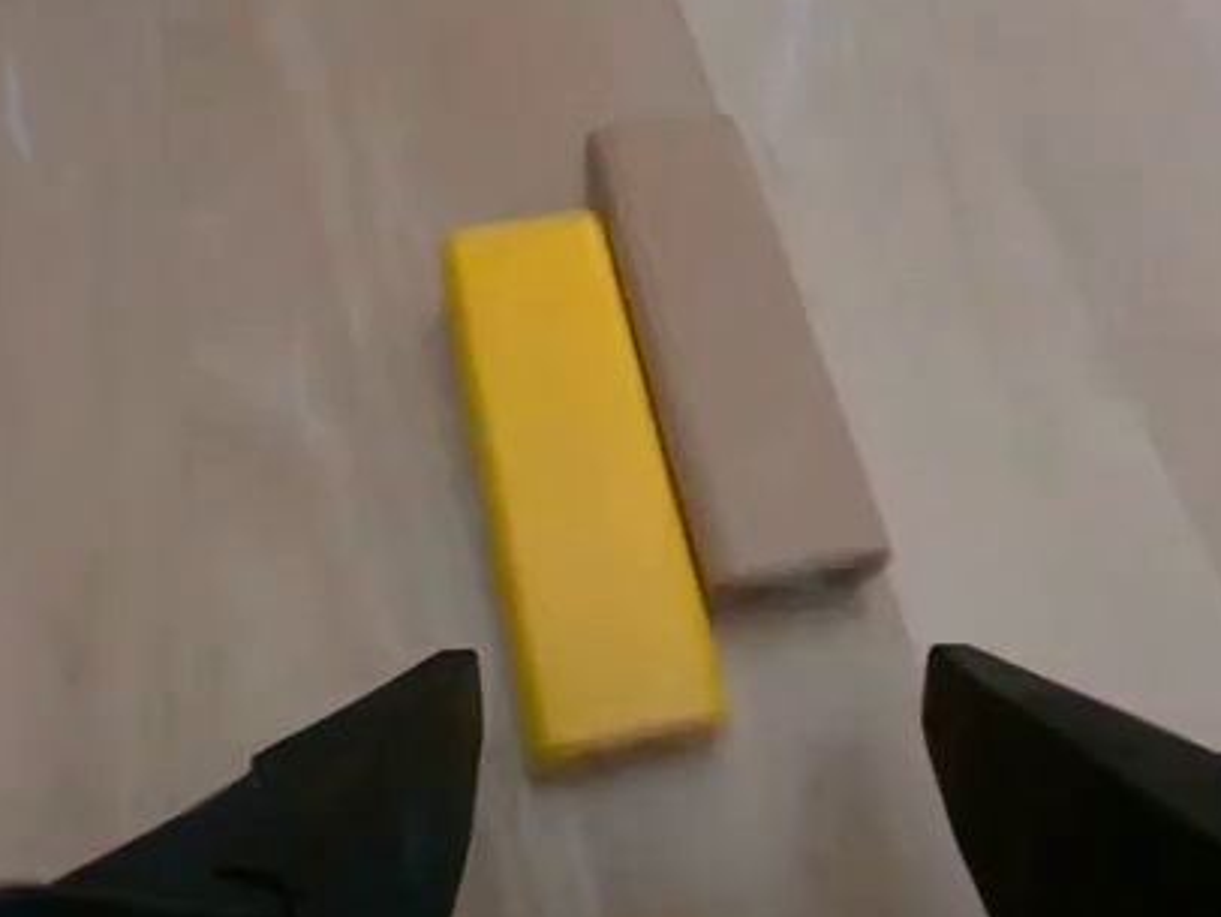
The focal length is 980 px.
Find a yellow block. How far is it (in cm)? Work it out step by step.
Position in the image: (608, 629)
Edge pixels: (488, 502), (665, 469)
Size in pixels = sqrt((665 - 488)^2 + (502 - 469)^2) = 180 px
Actual size: about 2.3 cm
Depth = focal length * actual size / size in pixels = 980 * 2.3 / 180 = 12.5 cm
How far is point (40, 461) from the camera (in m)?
0.137
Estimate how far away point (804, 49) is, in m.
0.176
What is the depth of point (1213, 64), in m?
0.179
